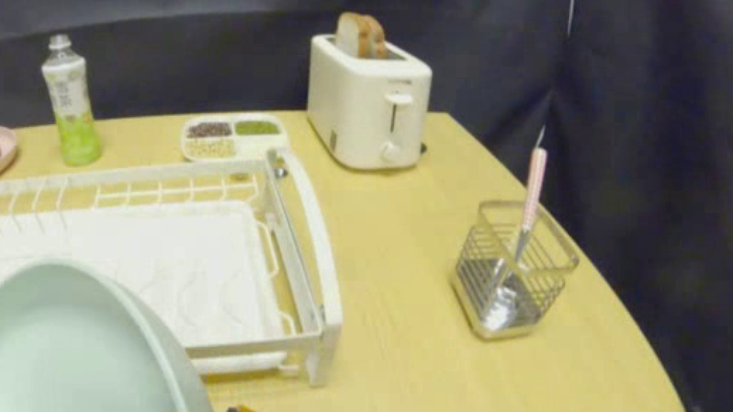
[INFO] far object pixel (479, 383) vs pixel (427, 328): Pixel (427, 328).
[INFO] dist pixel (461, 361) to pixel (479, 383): 3.1 centimetres.
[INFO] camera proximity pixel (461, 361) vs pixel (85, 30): Pixel (461, 361).
